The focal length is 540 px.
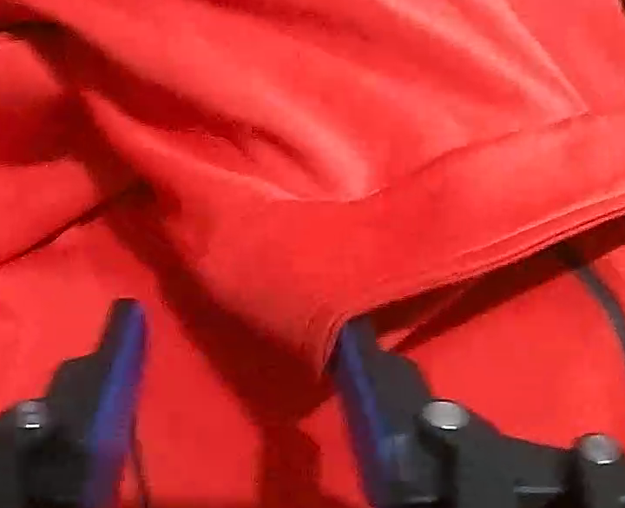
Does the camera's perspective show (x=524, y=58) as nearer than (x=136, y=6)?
No

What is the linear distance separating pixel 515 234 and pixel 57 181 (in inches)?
7.32

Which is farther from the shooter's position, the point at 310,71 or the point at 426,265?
the point at 310,71

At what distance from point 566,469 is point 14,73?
0.755 feet

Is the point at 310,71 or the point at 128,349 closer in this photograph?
the point at 128,349

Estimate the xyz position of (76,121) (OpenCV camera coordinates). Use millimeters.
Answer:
(-101, -56, 209)

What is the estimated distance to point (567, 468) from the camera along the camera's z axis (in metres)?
0.077

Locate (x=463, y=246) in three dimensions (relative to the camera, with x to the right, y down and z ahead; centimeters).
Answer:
(4.1, -0.1, 14.3)

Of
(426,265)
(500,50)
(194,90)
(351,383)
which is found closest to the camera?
(351,383)

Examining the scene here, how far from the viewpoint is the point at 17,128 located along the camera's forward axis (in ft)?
0.663

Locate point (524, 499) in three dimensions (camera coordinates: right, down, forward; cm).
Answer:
(3.4, 3.9, 7.4)

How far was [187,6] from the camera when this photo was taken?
0.203 metres

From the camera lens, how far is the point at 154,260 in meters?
0.214

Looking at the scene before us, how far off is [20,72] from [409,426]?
0.202 m

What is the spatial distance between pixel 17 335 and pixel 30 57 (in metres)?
0.119

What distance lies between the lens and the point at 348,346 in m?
0.111

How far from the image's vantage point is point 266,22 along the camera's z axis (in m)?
0.212

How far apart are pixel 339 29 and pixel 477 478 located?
194 mm

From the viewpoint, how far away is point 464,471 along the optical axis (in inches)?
2.91

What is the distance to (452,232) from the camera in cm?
14.5

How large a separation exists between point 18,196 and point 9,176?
0.011 m

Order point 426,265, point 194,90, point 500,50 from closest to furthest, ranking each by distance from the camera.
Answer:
1. point 426,265
2. point 194,90
3. point 500,50

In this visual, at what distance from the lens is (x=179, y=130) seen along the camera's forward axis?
0.632ft
